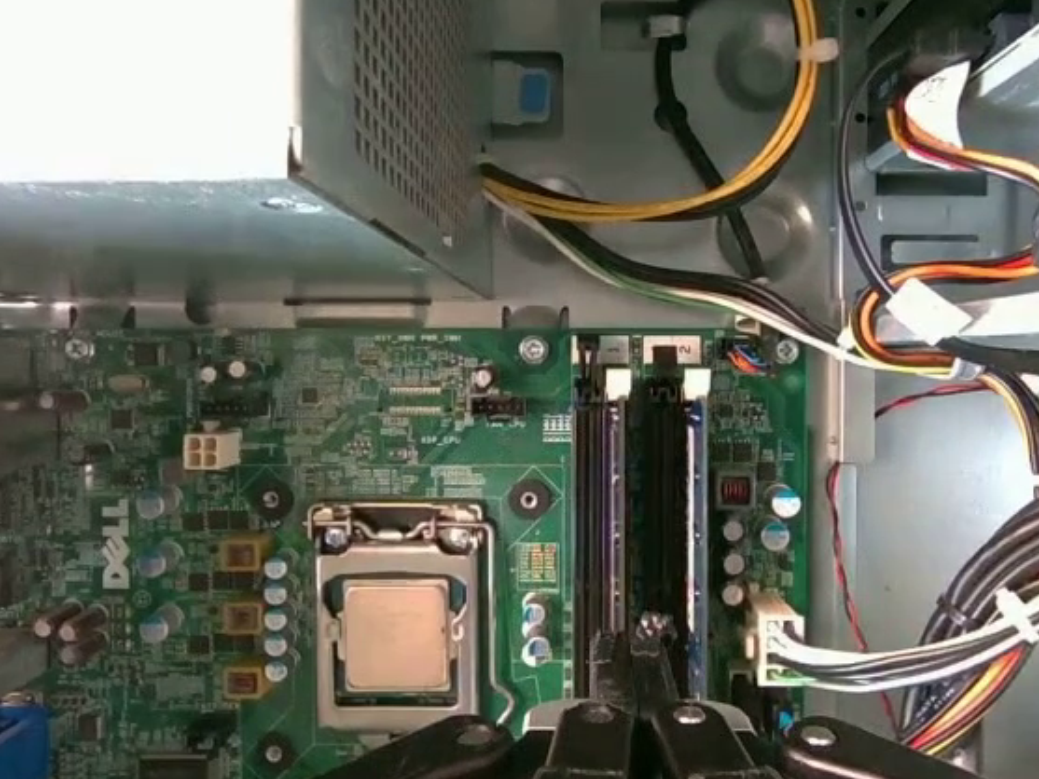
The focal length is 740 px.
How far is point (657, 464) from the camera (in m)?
0.20
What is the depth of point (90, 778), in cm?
21.4
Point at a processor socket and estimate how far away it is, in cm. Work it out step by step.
Position in the image: (396, 636)
Edge pixels: (317, 620), (487, 614)
Apparent size = sqrt((487 - 317)^2 + (620 - 614)^2) = 170 px
Physical size ≈ 4.8 cm
Distance from the camera = focal length * physical size / apparent size = 740 * 4.8 / 170 = 20.9 cm
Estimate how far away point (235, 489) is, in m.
0.21
